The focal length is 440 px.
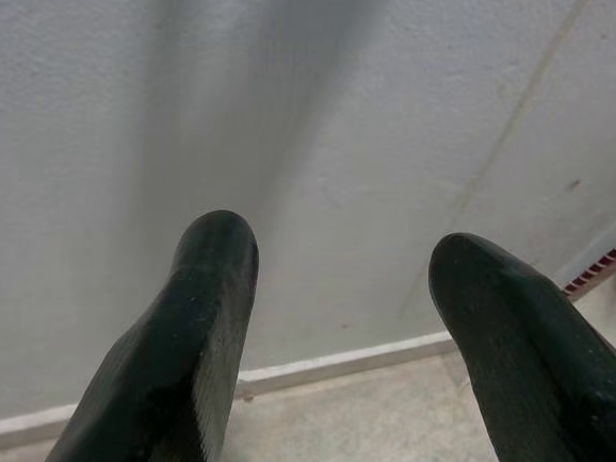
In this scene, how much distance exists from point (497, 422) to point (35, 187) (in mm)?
299

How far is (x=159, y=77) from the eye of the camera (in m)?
0.238

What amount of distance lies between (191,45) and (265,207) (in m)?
0.150

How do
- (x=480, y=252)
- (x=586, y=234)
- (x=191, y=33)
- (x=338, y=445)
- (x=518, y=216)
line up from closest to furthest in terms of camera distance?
(x=480, y=252) → (x=191, y=33) → (x=518, y=216) → (x=586, y=234) → (x=338, y=445)

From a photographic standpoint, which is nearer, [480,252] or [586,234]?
[480,252]

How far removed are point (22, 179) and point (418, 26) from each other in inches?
10.21

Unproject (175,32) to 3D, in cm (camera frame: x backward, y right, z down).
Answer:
(-22.0, -6.7, -10.1)

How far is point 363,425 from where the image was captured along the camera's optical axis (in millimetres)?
737

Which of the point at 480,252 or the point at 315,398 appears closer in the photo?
the point at 480,252

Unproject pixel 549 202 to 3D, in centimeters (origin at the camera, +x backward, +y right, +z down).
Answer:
(-45.7, 26.0, -3.0)

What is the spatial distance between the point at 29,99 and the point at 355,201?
0.240m

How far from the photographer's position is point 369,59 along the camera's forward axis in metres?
0.261

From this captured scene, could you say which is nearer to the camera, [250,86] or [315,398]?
[250,86]

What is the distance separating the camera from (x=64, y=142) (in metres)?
0.258

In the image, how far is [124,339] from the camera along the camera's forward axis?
6.7 centimetres

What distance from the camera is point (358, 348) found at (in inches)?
28.23

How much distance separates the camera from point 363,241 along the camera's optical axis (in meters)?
0.428

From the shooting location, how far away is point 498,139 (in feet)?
1.161

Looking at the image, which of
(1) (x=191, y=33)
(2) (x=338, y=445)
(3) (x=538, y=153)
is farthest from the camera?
(2) (x=338, y=445)

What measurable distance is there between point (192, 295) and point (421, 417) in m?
0.789

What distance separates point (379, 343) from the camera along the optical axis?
2.361 ft

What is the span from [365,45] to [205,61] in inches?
3.65

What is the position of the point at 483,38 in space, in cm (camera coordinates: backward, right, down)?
(-26.9, 11.1, -12.2)
